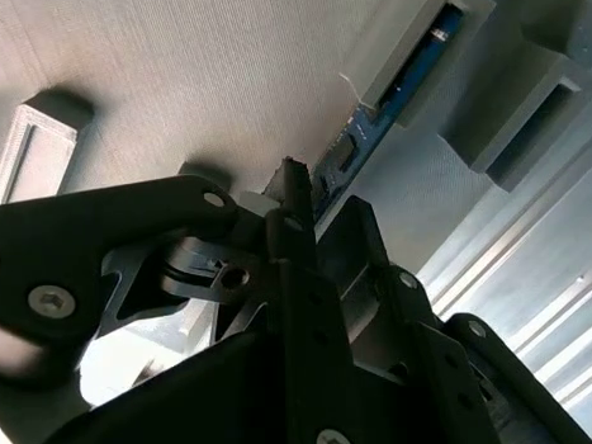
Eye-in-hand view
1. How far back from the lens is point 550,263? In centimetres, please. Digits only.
18
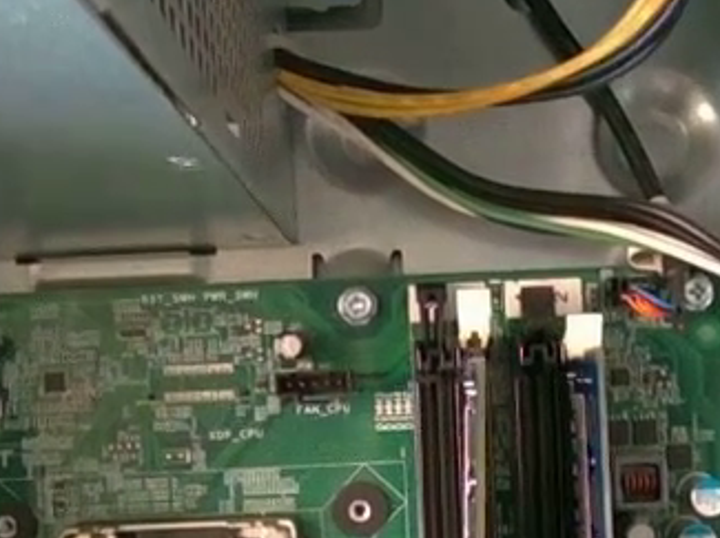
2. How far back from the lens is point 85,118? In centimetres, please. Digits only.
10
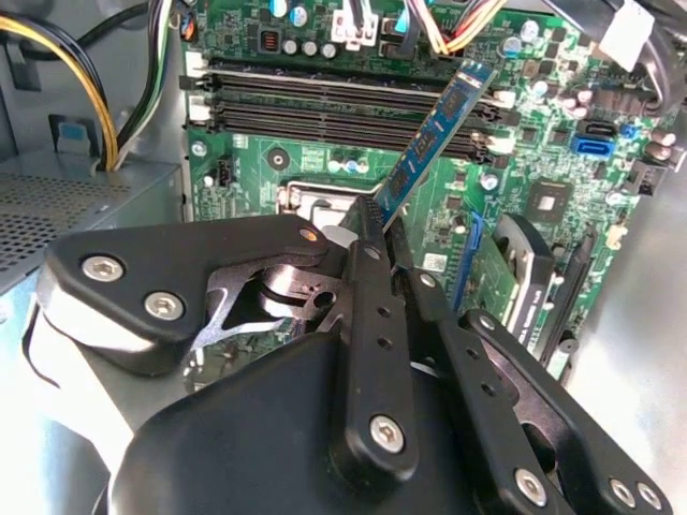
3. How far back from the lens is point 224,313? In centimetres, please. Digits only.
10
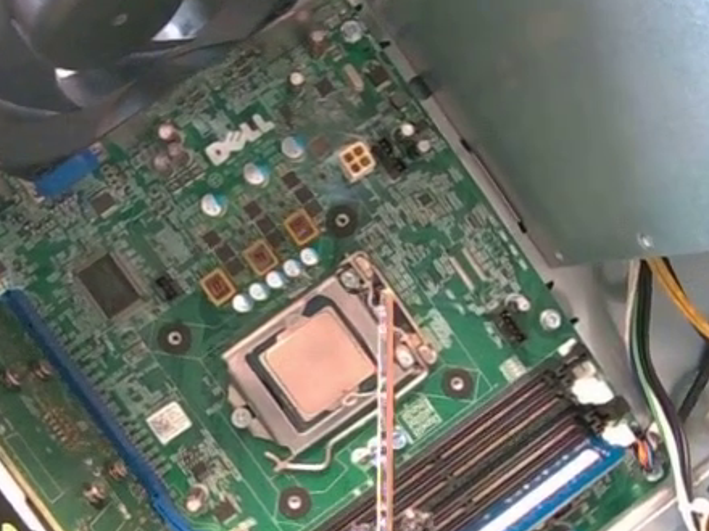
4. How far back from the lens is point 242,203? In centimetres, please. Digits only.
24
